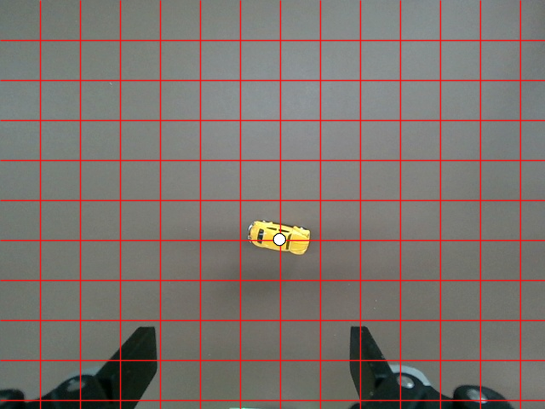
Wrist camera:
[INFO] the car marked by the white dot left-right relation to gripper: right
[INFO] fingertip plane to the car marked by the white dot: 409 millimeters
